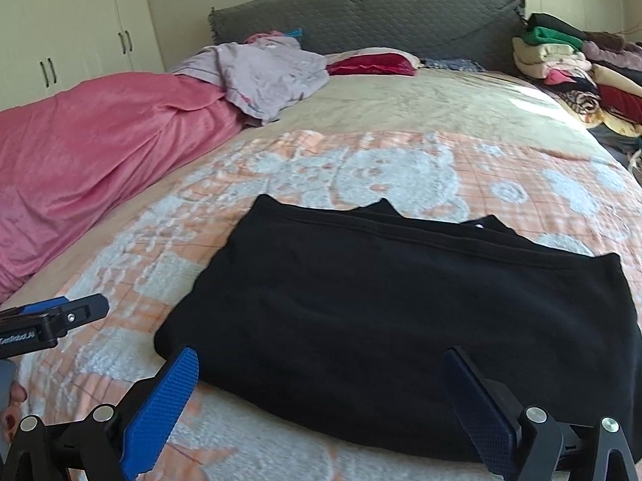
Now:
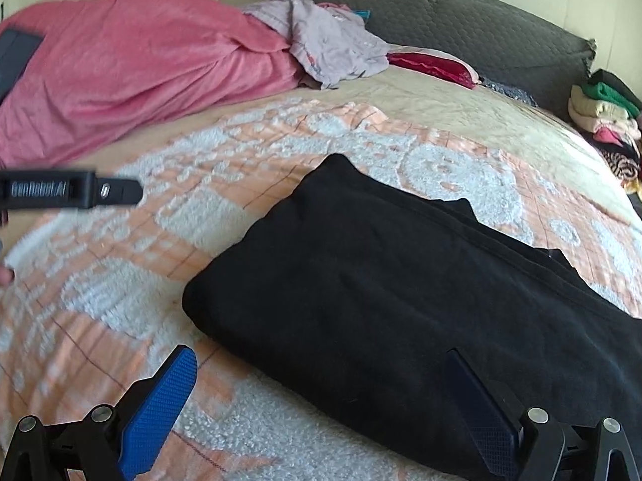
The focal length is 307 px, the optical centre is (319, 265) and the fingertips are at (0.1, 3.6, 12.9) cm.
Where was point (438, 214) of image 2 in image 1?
[353, 221]
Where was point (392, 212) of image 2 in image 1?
[312, 233]
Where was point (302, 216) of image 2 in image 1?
[232, 258]
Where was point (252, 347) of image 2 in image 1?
[204, 370]
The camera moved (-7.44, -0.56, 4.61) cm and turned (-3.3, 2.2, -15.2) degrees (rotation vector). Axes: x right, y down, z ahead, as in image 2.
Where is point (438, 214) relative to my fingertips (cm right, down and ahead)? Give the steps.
Match in image 1: (353, 221)
Lens distortion: too large to triangulate
Depth by eye ≈ 27.6 cm
Right of the camera ≈ 11.4 cm
Down from the camera ≈ -4.9 cm
Offset = (right, down, depth) − fingertips = (11.4, -4.9, 27.6) − (0.1, 3.6, 12.9) = (11.3, -8.5, 14.7) cm
Between the fingers? no
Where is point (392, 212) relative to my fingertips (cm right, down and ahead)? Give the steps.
Match in image 1: (312, 233)
Lens distortion: small
With the camera's turn undone = (312, 233) rotated by (3.3, -2.2, 15.2) degrees = (311, 213)
Disparity in x = 311 − 392 = -81 px
Pixels from centre = 311 − 319 = -8 px
Depth = (focal length × move right − pixels from centre × move ahead) / disparity = (307 × (-7.44) − (-8) × 4.61) / (-81) = (-2284.08 − (-36.88)) / (-81) = -2247.2 / (-81) = 27.7 cm
Right of the camera ≈ 6.7 cm
Down from the camera ≈ -4.9 cm
Offset = (right, down, depth) − fingertips = (6.7, -4.9, 27.7) − (0.1, 3.6, 12.9) = (6.6, -8.5, 14.8) cm
Between the fingers? no
